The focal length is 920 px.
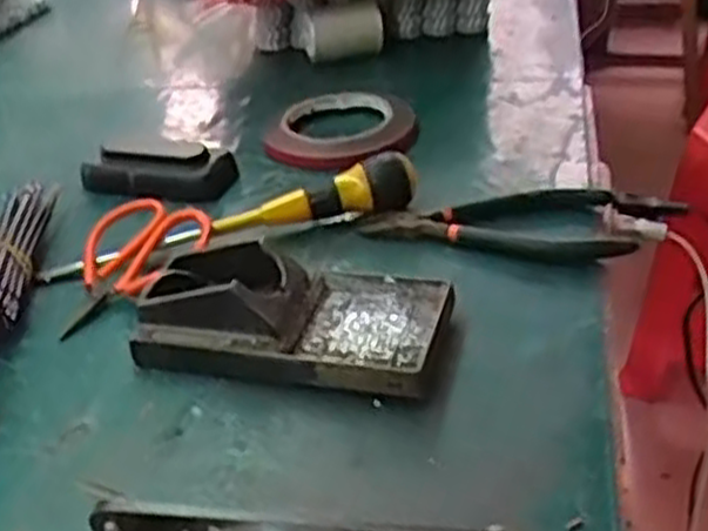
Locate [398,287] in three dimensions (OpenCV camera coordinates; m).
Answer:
(0.024, 0.012, 0.503)

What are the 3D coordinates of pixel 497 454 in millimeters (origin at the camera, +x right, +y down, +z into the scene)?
(66, 87, 429)

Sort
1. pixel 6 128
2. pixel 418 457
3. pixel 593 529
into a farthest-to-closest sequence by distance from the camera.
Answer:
pixel 6 128 → pixel 418 457 → pixel 593 529

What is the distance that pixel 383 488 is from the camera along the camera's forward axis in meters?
0.413

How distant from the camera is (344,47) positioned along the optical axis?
0.796 metres

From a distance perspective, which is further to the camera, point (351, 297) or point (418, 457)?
point (351, 297)

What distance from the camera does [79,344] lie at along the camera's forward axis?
0.515 m

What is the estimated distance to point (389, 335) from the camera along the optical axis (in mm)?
479

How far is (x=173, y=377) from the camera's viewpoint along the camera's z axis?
479mm

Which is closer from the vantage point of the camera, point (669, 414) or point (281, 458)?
point (281, 458)

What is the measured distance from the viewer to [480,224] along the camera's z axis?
556mm

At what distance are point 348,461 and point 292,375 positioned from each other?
58 mm

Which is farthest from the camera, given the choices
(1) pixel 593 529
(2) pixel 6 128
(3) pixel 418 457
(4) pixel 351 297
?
(2) pixel 6 128

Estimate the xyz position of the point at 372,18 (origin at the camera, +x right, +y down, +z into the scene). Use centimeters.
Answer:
(1.6, -21.2, 79.0)

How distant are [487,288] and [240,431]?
0.166 m

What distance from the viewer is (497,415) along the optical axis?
449 millimetres

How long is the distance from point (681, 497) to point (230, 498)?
1.104 m

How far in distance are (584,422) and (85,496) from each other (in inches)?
9.17

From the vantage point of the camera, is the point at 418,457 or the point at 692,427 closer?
the point at 418,457

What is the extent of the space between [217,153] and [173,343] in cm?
20.5

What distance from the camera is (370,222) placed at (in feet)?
1.903

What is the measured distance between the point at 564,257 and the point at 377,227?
0.377ft

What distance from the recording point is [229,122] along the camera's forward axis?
75.5 cm
